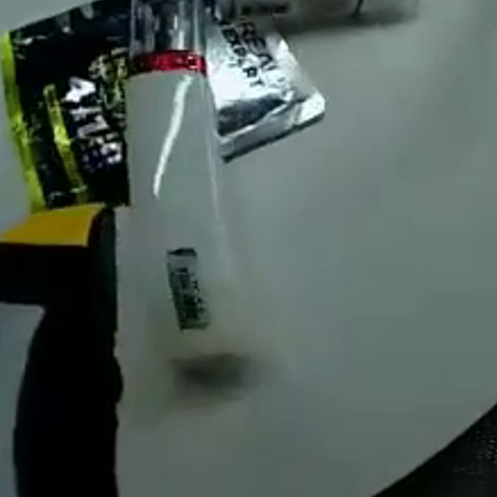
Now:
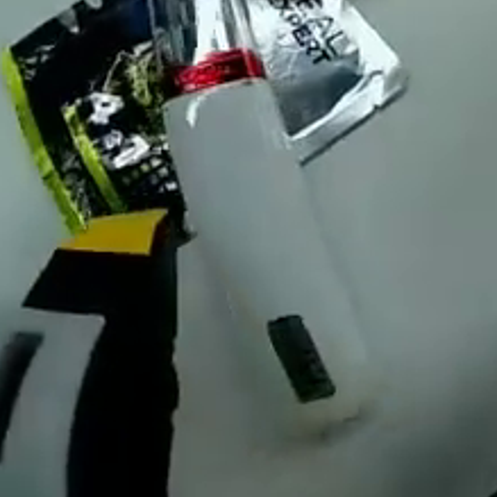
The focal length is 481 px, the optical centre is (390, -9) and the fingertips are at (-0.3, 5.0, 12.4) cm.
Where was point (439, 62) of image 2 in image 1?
[357, 103]
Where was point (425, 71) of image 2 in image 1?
[343, 107]
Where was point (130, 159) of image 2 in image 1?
[91, 132]
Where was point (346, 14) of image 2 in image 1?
[283, 55]
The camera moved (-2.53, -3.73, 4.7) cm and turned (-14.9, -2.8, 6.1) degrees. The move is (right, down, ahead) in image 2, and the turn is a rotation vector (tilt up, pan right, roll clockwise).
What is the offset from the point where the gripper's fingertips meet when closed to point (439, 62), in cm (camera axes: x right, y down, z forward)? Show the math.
Match in image 1: (357, 103)
Lens distortion: small
Corrected for the turn = (357, 103) rotated by (14.9, 2.8, -6.1) degrees = (386, -22)
Shift in y = -22 − 62 = -84 px
Pixels from centre = -22 − (-9) = -13 px
Depth = (focal length × move down − pixels from centre × move ahead) / shift = (481 × (-3.73) − (-13) × 4.7) / (-84) = (-1794.13 − (-61.1)) / (-84) = -1733.03 / (-84) = 20.6 cm
Right of the camera = (x − centre x) × depth / focal length = (439 − 390) × 20.6 / 481 = 2.1 cm
Down from the camera = (y − centre y) × depth / focal length = (62 − (-9)) × 20.6 / 481 = 3.0 cm
Offset = (right, down, depth) − fingertips = (2.1, 3.0, 20.6) − (-0.3, 5.0, 12.4) = (2.4, -2.0, 8.2) cm
Would closing now pinch that exact spot? no
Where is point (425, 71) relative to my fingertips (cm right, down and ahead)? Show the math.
Match in image 1: (343, 107)
Lens distortion: small
Corrected for the turn = (343, 107) rotated by (14.9, 2.8, -6.1) degrees = (373, -17)
Shift in y = -17 − 71 = -88 px
Pixels from centre = -17 − (-9) = -8 px
Depth = (focal length × move down − pixels from centre × move ahead) / shift = (481 × (-3.73) − (-8) × 4.7) / (-88) = (-1794.13 − (-37.6)) / (-88) = -1756.53 / (-88) = 20.0 cm
Right of the camera = (x − centre x) × depth / focal length = (425 − 390) × 20.0 / 481 = 1.5 cm
Down from the camera = (y − centre y) × depth / focal length = (71 − (-9)) × 20.0 / 481 = 3.3 cm
Offset = (right, down, depth) − fingertips = (1.5, 3.3, 20.0) − (-0.3, 5.0, 12.4) = (1.8, -1.7, 7.6) cm
Would closing now pinch that exact spot? no
